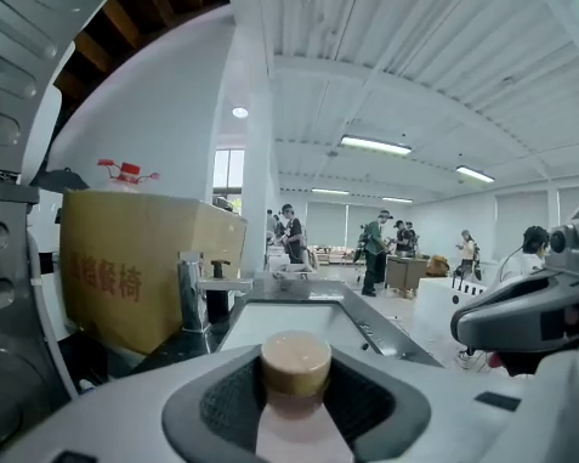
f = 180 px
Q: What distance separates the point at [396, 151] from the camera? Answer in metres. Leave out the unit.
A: 2.799
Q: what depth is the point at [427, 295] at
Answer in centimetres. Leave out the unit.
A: 209.3
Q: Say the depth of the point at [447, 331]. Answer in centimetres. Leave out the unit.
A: 161.4
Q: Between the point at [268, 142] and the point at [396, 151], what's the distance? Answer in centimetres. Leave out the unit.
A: 224.3
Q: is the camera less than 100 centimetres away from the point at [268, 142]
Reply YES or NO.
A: NO
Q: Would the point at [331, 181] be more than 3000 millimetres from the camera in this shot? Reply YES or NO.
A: YES
